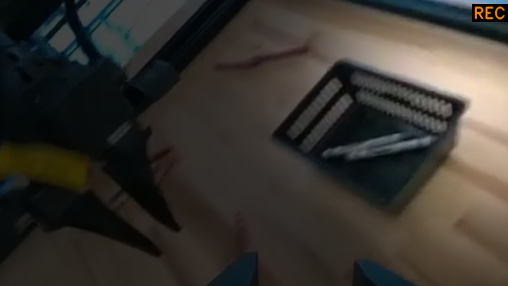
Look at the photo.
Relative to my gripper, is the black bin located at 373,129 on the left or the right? right
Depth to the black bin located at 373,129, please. about 43.7 centimeters
